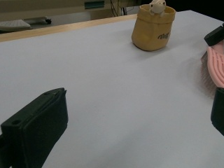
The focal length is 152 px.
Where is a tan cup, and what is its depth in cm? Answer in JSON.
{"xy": [152, 28], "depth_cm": 29.5}
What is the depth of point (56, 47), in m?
0.306
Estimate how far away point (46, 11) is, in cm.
125.5
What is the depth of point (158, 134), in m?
0.177
